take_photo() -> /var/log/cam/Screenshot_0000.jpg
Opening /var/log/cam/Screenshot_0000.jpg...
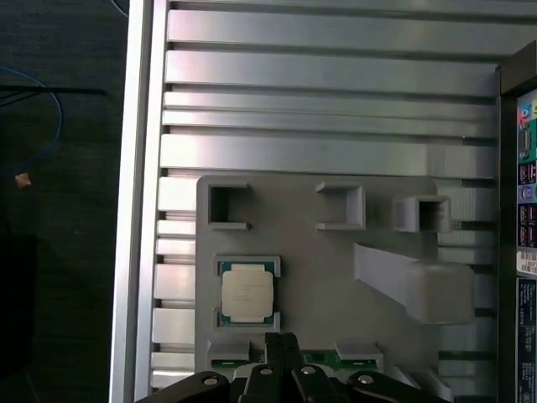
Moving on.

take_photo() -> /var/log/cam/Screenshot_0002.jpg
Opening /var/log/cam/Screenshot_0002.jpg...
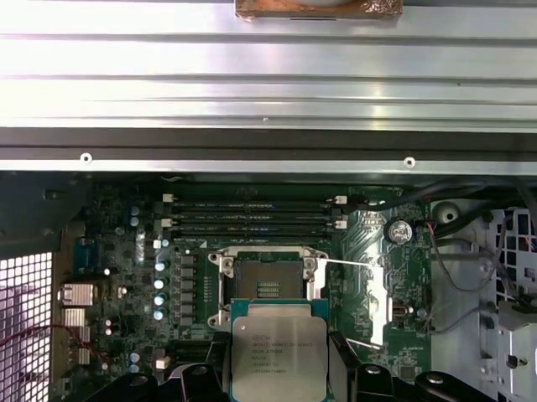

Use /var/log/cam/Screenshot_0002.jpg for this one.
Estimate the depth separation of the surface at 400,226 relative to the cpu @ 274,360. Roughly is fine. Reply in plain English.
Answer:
Around 14 cm, I think.
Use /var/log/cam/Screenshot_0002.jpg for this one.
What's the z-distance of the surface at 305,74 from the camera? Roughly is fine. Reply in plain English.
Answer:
Around 31 cm.
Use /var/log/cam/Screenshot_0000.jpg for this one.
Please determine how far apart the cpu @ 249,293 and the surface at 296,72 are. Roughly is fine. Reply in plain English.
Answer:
About 20 cm apart.
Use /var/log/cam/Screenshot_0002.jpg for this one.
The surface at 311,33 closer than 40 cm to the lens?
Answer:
Yes.
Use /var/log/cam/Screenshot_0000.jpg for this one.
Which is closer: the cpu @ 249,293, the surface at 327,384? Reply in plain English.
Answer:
The surface at 327,384, I think.
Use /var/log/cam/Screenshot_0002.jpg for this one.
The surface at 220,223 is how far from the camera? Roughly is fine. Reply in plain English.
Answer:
I'd say 29 cm.
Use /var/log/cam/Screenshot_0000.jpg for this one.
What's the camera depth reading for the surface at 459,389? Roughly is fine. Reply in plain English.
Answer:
The camera is 30 cm from the surface at 459,389.
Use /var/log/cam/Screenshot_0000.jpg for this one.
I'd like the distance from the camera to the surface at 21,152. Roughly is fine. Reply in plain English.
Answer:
The surface at 21,152 sits about 116 cm away.
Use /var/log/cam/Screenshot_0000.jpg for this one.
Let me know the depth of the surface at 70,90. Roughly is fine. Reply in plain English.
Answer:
112 cm, roughly.
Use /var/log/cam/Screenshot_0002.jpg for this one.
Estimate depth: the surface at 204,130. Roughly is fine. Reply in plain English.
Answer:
The camera is 14 cm from the surface at 204,130.
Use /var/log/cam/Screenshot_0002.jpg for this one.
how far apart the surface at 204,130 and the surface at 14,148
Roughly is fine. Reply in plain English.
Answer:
About 8 cm.
